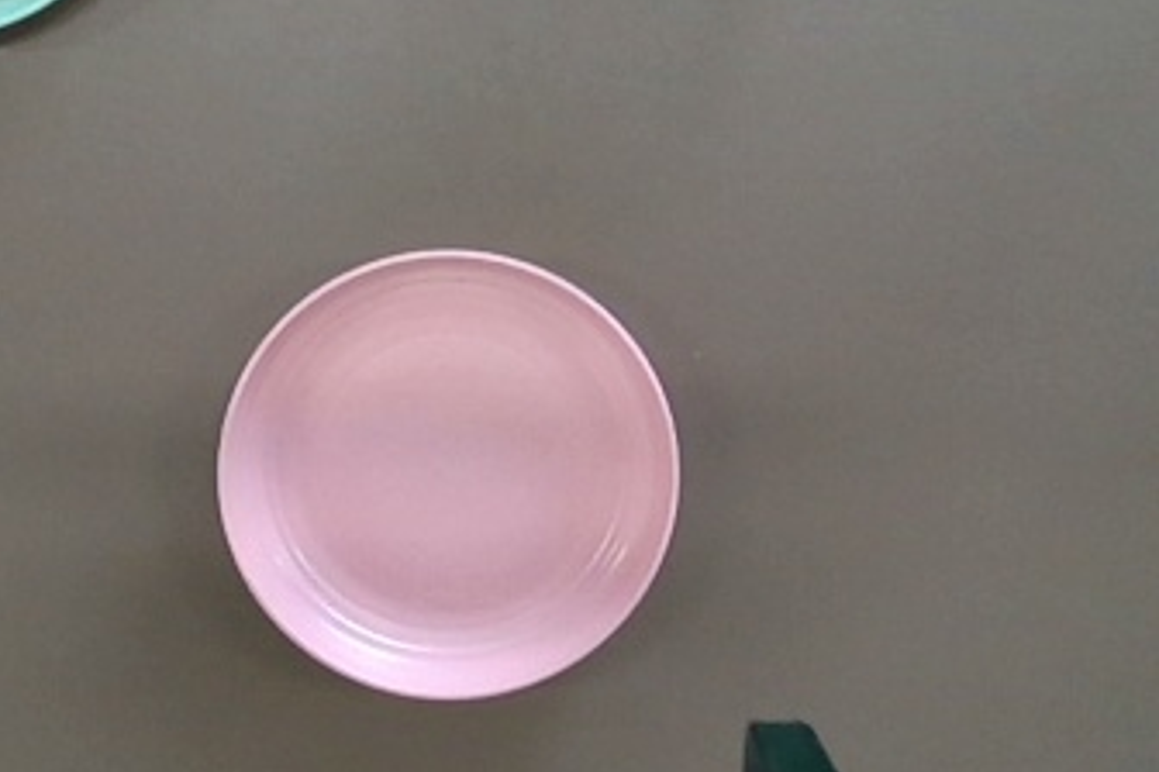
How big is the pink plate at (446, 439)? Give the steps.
Physical span ≈ 19.8 cm
Edges: (219, 475), (677, 475)
Span in pixels = 677 - 219 = 458 px
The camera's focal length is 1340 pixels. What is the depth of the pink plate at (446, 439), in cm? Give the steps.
Distance = focal length × physical span / span in pixels = 1340 × 19.8 / 458 = 57.9 cm
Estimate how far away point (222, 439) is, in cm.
57.3
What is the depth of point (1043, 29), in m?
0.578
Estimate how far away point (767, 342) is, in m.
0.593
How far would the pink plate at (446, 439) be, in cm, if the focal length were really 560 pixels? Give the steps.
Distance = focal length × physical span / span in pixels = 560 × 19.8 / 458 = 24.2 cm
